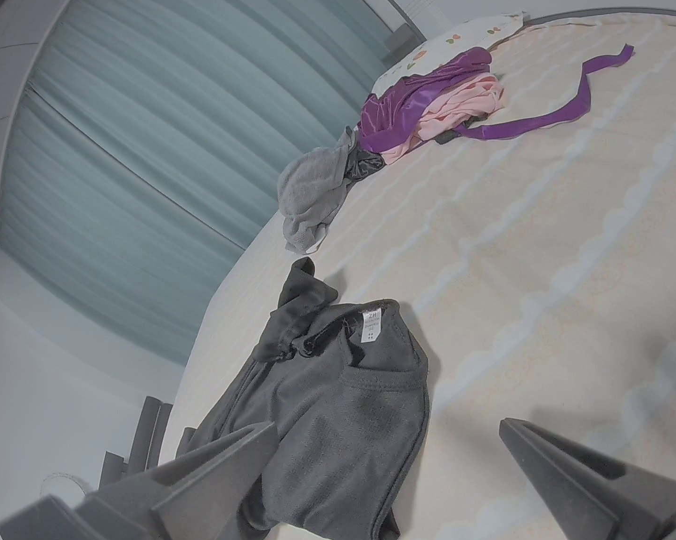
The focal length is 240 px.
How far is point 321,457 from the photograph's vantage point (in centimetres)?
15.2

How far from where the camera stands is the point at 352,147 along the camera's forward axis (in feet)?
1.699

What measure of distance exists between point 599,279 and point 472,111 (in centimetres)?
31.0

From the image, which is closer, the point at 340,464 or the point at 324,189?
the point at 340,464

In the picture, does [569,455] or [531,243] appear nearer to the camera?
[569,455]

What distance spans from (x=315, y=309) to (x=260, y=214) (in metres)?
1.552

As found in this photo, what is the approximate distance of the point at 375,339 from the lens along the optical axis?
20.1 cm

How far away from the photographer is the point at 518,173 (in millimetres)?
183

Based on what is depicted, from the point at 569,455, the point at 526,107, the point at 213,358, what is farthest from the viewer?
the point at 213,358

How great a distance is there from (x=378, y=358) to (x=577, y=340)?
135 mm

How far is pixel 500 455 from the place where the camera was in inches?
3.22

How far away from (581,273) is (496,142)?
209 millimetres

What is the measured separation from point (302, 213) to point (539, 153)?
1.269ft

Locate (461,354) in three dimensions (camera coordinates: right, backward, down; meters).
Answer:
(0.077, -0.135, 0.053)

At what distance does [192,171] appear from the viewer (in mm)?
1469

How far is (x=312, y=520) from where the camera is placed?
4.88 inches

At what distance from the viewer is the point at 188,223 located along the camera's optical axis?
5.359 feet

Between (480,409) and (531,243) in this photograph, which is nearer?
(480,409)

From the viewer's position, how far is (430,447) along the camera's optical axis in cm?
11.2

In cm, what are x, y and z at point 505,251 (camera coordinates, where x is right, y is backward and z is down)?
(12.0, -15.2, -1.7)

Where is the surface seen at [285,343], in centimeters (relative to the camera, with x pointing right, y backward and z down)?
(-6.2, -27.4, 8.3)

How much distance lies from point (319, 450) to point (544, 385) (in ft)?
0.526

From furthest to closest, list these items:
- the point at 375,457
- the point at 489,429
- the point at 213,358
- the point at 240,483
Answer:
1. the point at 213,358
2. the point at 375,457
3. the point at 489,429
4. the point at 240,483
